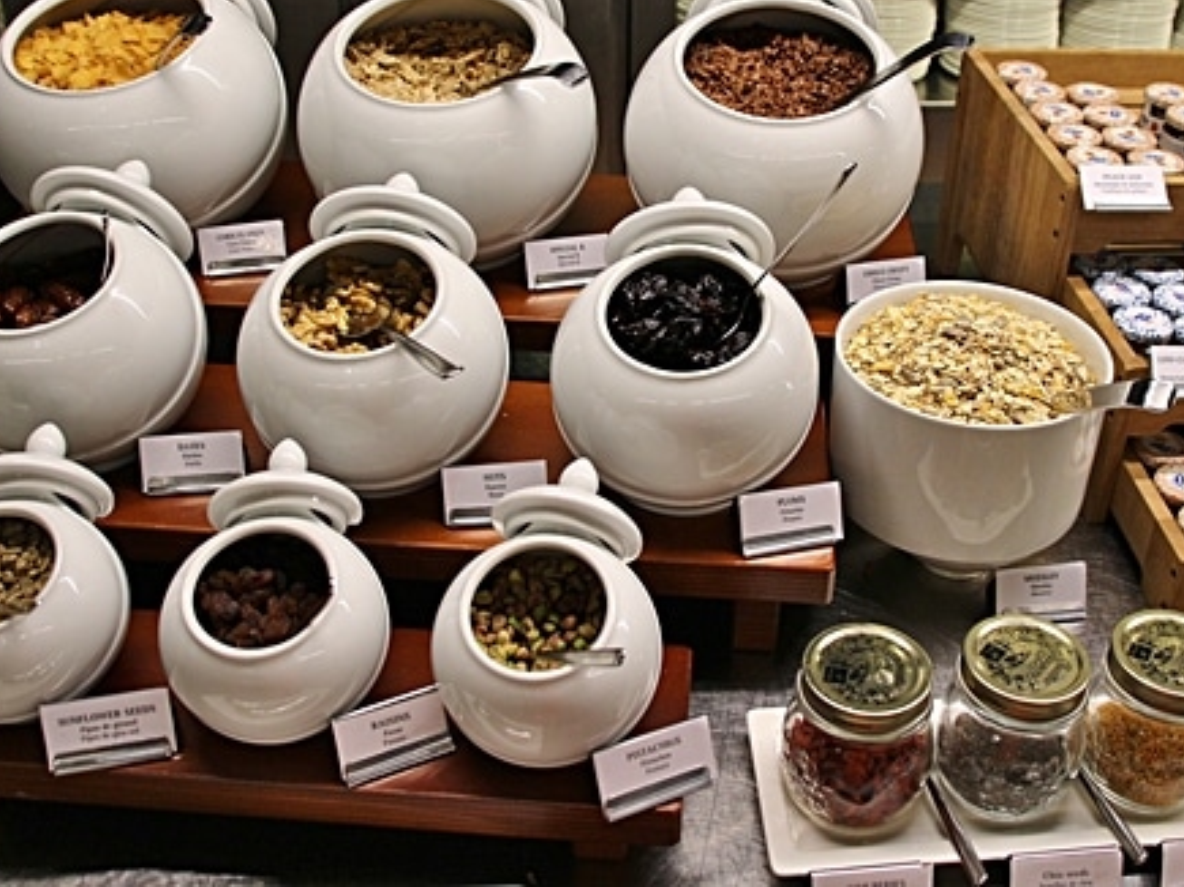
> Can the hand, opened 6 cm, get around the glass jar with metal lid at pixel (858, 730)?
no
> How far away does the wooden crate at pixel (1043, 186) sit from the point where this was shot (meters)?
About 1.452 m from the camera.
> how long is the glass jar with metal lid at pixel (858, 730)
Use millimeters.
It measures roughly 123 mm.
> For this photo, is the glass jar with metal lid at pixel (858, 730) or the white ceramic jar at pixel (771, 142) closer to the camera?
The glass jar with metal lid, I think.
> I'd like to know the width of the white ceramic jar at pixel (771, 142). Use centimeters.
roughly 20.2 cm
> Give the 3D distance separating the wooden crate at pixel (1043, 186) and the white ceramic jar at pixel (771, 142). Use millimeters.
Looks like 236 mm.
